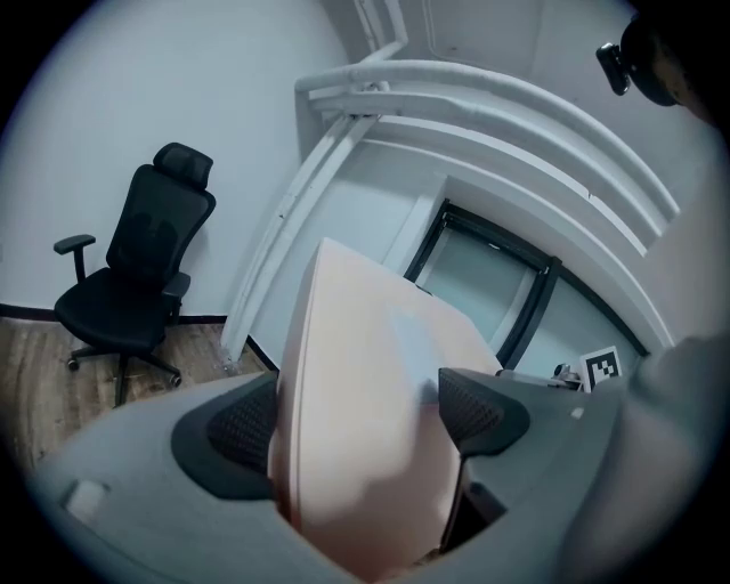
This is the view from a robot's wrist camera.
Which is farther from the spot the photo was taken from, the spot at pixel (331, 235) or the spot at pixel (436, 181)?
The spot at pixel (331, 235)
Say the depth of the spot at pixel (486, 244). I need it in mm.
1065 millimetres
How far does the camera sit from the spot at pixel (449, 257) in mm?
1183 millimetres
